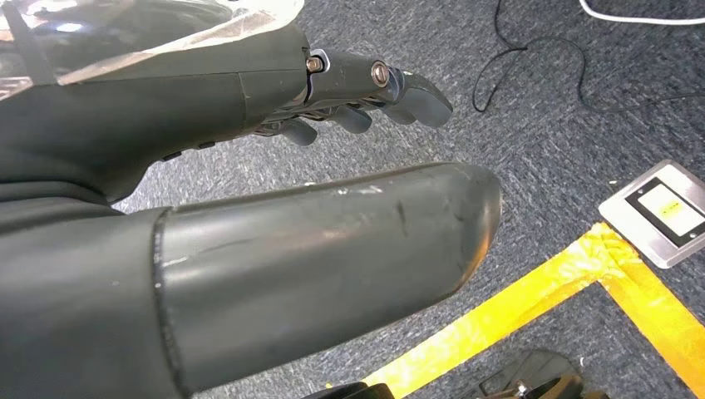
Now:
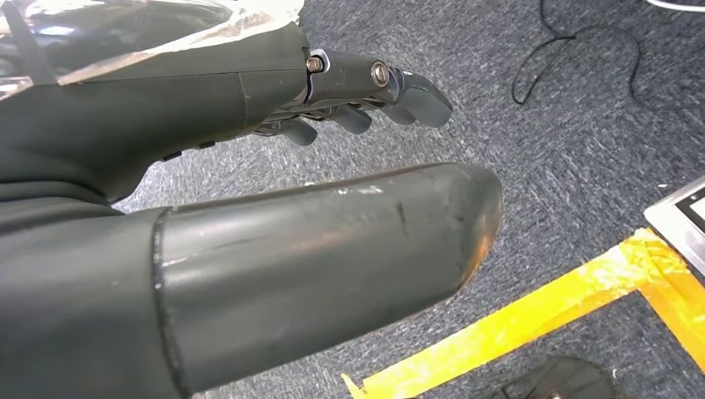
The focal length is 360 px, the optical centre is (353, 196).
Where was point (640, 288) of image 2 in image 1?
[599, 279]
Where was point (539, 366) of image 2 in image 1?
[513, 360]
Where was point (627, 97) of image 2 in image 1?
[577, 102]
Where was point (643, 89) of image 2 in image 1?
[590, 94]
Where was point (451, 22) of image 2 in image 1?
[414, 36]
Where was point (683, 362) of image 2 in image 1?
[642, 346]
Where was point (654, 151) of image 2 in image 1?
[604, 151]
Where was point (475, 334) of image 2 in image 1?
[452, 335]
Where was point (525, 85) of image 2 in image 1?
[485, 94]
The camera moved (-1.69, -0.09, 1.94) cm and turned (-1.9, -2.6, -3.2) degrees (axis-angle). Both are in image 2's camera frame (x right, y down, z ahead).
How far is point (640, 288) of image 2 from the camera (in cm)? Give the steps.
Same point in image 1: (599, 279)
Lens distortion: small
With the camera's turn undone = (599, 279) rotated by (1.9, 2.6, 3.2) degrees = (617, 283)
Shift in x = 617 − 640 = -23 px
Pixels from centre = 617 − 353 = 264 px
Depth = (focal length × move right − pixels from centre × move ahead) / shift = (360 × (-1.69) − 264 × 1.94) / (-23) = (-608.4 − 512.16) / (-23) = -1120.56 / (-23) = 48.7 cm
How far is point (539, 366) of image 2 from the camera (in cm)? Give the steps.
Same point in image 1: (513, 360)
Lens distortion: small
With the camera's turn undone = (513, 360) rotated by (1.9, 2.6, 3.2) degrees = (521, 358)
Shift in x = 521 − 539 = -18 px
Pixels from centre = 521 − 353 = 168 px
Depth = (focal length × move right − pixels from centre × move ahead) / shift = (360 × (-1.69) − 168 × 1.94) / (-18) = (-608.4 − 325.92) / (-18) = -934.32 / (-18) = 51.9 cm
